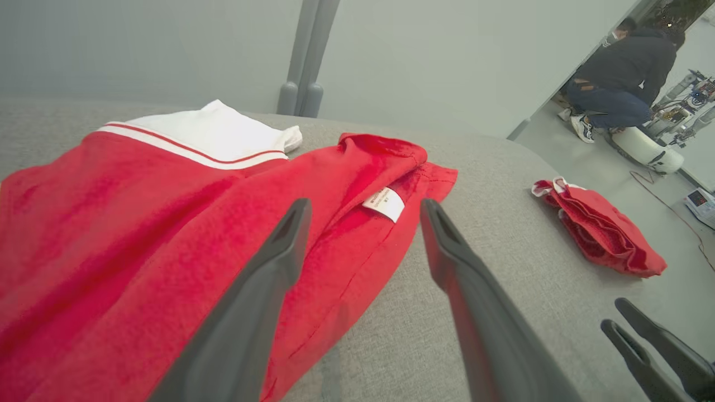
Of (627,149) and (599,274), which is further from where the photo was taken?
(627,149)

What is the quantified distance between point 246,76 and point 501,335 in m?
0.635

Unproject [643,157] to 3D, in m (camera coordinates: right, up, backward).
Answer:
(2.506, 0.304, -2.269)

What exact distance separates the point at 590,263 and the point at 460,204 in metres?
0.209

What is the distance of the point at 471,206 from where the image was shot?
0.324 metres

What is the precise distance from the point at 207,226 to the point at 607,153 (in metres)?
3.109

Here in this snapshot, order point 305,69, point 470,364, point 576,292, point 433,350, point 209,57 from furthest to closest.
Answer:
point 305,69 → point 209,57 → point 576,292 → point 433,350 → point 470,364

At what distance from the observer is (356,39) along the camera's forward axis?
0.600 meters

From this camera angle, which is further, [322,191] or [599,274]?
[599,274]

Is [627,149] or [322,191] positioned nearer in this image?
[322,191]

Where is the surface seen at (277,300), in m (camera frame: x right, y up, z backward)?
(-0.022, -0.030, -0.075)

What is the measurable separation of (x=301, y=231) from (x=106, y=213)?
0.491 feet

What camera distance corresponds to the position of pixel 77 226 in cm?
15.2

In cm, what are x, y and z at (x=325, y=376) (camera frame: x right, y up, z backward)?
(-1.8, -10.9, -15.9)

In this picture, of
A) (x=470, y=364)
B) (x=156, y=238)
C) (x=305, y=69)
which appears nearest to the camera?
(x=470, y=364)

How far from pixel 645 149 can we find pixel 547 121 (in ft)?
3.020

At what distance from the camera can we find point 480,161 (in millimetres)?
422

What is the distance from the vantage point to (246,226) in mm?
164

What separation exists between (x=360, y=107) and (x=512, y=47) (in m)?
0.486

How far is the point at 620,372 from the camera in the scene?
25.4 cm

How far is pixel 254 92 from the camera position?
60.1 cm

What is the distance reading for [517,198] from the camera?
0.384 meters

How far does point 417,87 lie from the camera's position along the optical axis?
0.772 m
